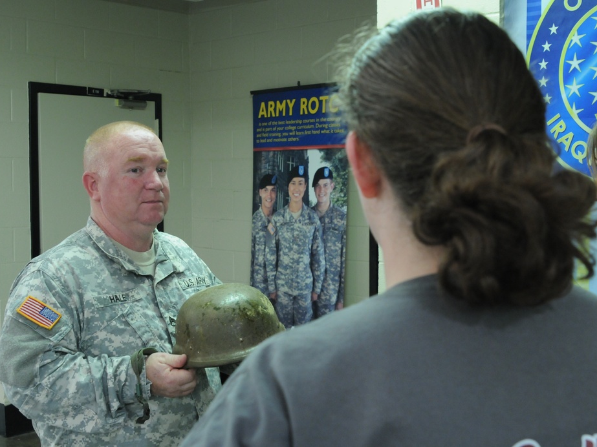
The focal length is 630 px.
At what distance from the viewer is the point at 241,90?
4979 millimetres

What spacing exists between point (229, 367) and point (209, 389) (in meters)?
0.10

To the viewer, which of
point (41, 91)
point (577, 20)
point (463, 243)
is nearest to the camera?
point (463, 243)

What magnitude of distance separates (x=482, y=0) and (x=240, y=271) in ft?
10.8

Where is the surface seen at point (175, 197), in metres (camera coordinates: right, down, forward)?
(-1.03, -0.21, 5.26)

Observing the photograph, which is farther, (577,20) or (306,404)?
(577,20)

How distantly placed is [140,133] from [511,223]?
1837 millimetres

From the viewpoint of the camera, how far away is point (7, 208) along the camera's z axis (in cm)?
418

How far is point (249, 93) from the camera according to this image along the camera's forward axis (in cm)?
493

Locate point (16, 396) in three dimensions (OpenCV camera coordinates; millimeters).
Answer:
(-841, 516, 1888)

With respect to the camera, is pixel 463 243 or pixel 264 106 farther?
pixel 264 106

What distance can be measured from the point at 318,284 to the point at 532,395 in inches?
146

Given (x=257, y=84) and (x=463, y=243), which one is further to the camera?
(x=257, y=84)

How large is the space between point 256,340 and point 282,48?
3297mm

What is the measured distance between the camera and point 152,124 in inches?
200

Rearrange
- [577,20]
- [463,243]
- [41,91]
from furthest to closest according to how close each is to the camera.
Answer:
[41,91] → [577,20] → [463,243]

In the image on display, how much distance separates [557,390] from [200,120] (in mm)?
4843

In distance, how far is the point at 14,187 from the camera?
4222 millimetres

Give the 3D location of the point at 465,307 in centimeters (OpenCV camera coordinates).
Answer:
(18, 9, 69)

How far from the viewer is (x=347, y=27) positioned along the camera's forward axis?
4.36m

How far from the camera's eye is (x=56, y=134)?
446 centimetres

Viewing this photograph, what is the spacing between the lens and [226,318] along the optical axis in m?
1.84

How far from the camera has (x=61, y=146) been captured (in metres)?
4.49
